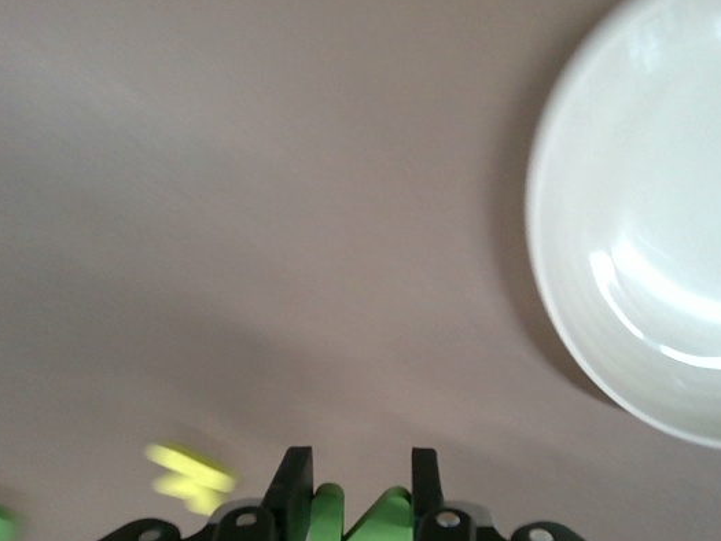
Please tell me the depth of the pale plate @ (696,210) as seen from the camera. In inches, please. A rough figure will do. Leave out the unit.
9

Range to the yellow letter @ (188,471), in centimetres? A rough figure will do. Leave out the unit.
24

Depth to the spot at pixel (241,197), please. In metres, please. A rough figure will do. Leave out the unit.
0.24

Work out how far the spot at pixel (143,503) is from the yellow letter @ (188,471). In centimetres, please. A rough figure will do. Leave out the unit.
3

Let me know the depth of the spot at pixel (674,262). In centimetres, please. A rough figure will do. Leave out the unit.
23

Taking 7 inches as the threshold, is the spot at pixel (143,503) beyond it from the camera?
Yes.

